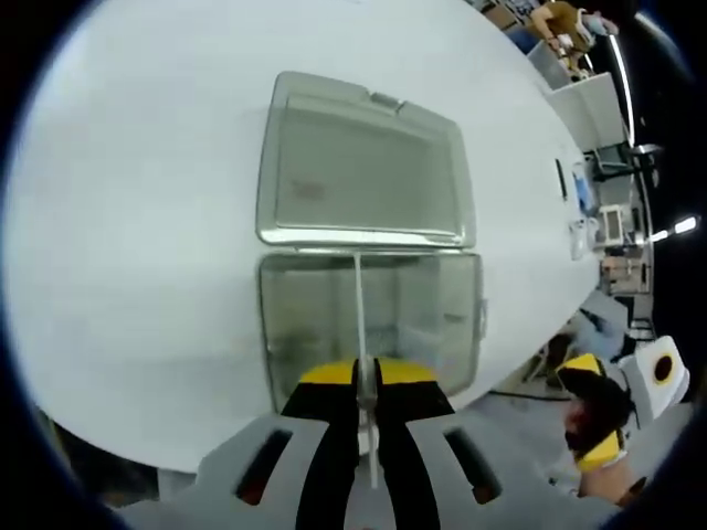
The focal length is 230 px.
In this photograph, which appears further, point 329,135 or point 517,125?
point 517,125

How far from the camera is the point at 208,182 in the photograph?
5.08 inches

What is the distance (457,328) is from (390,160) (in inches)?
5.93

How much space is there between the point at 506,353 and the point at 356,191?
309 millimetres

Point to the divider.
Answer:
[361, 320]

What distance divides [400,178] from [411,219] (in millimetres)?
35

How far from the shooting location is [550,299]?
0.364 metres

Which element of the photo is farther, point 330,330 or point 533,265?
point 533,265

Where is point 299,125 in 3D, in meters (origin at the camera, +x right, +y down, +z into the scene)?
(-0.042, -0.087, 0.134)

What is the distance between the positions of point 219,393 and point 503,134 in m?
0.482

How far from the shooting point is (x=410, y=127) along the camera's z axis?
177 millimetres

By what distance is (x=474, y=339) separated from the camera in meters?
0.173

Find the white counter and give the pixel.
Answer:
[133, 220]

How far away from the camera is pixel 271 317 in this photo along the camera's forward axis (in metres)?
0.147

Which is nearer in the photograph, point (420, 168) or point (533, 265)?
point (420, 168)

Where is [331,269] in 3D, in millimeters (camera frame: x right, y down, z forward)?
(-23, 9, 167)

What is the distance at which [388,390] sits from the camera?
0.241ft

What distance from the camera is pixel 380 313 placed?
18.4 centimetres

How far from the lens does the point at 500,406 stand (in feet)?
0.790
